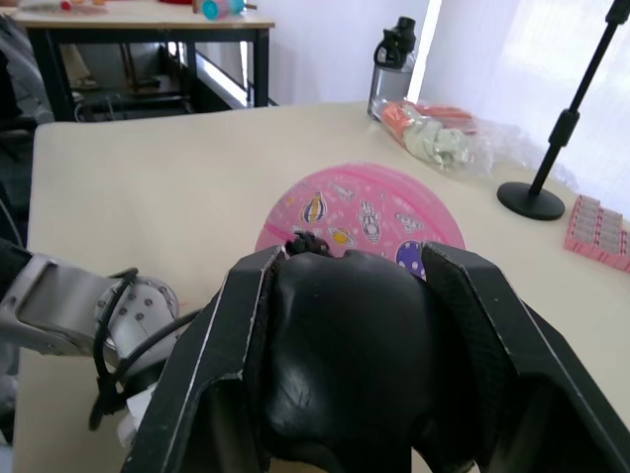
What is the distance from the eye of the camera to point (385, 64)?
0.799 meters

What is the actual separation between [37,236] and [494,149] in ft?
2.218

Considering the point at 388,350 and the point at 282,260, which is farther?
the point at 282,260

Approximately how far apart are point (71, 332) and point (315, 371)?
0.845 feet

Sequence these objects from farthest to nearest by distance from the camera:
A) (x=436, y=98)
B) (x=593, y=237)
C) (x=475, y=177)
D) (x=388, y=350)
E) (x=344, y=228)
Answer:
(x=436, y=98) → (x=475, y=177) → (x=593, y=237) → (x=344, y=228) → (x=388, y=350)

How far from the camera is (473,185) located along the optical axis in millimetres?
654

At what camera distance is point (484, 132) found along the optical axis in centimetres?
67.8

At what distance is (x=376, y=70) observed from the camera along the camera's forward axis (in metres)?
0.813

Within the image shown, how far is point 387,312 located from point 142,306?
253 mm

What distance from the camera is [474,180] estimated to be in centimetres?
66.8

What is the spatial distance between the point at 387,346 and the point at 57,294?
0.913 ft

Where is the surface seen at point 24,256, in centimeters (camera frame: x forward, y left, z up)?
(26.6, 20.1, -1.4)

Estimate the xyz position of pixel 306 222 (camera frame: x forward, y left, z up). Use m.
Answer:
(0.287, 0.006, 0.010)

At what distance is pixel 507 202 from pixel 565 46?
1.135 ft

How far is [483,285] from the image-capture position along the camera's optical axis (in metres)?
0.068

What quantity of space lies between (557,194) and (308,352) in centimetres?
72.9

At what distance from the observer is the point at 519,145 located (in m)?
0.682

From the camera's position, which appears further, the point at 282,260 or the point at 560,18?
the point at 560,18

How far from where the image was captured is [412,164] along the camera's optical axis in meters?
0.698

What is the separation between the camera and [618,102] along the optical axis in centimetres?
63.8

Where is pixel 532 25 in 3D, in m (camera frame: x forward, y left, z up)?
(0.745, -0.424, 0.412)

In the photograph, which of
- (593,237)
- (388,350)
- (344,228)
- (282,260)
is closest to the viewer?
(388,350)

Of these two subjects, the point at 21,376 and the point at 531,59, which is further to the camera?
the point at 531,59
